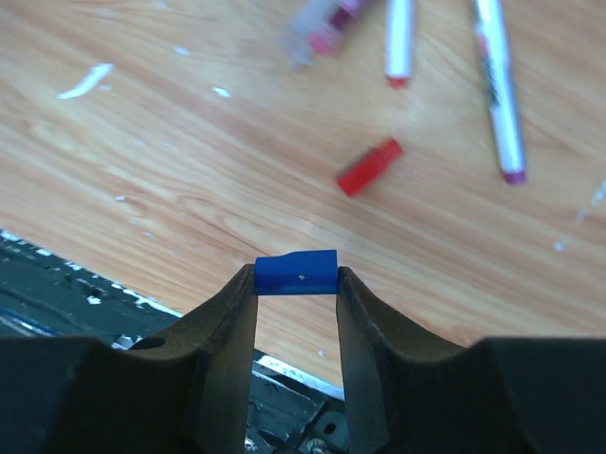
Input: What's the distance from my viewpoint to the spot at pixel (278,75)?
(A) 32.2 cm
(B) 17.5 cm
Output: (B) 17.5 cm
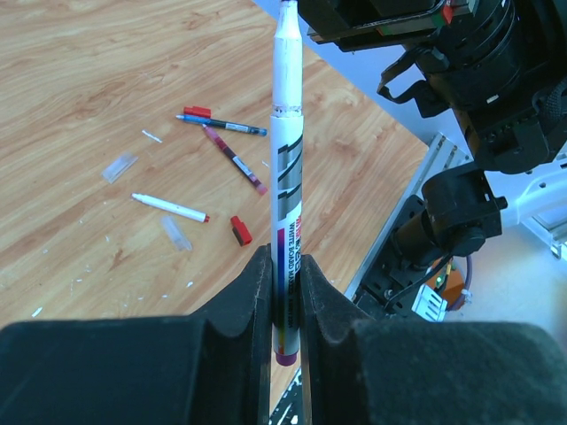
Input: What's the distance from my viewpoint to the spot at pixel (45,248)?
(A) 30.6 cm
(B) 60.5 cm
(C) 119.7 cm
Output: (A) 30.6 cm
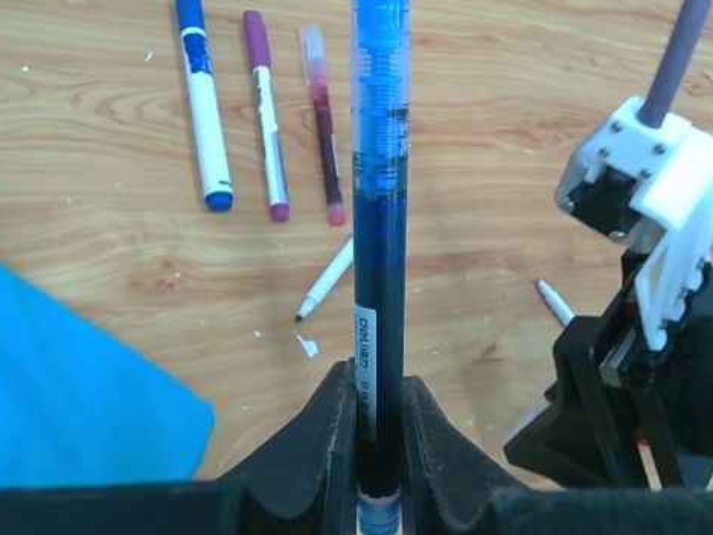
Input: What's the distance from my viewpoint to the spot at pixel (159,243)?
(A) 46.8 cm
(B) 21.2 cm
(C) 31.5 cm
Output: (C) 31.5 cm
